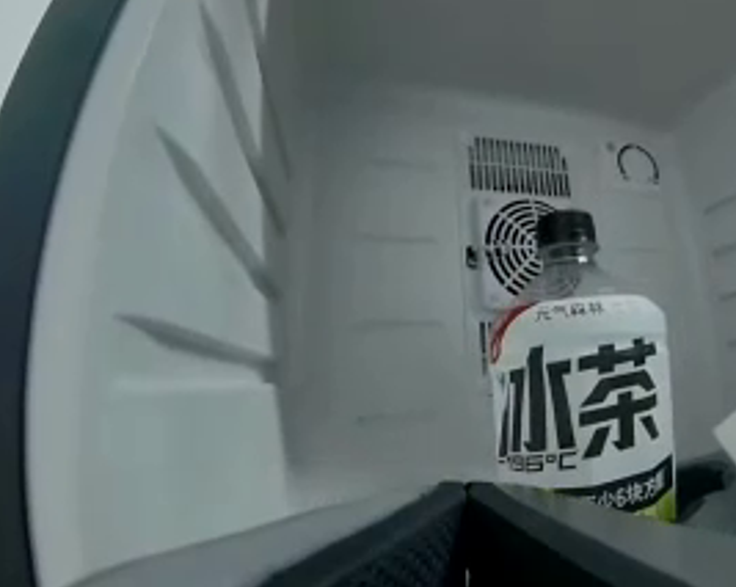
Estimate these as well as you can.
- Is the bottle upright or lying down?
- The bottle is standing upright.
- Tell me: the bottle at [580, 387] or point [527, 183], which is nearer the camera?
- It looks like the bottle at [580, 387] is nearer.
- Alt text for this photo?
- A bottle with a white label and black cap stands inside a pale, ribbed compartment with a round vent on its back wall, seen over a dark gripper.
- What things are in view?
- In view are a bottle with a black cap, a pale ribbed interior, a round fan grille, a slotted vent, a dial-like marking and dark gripper fingers.
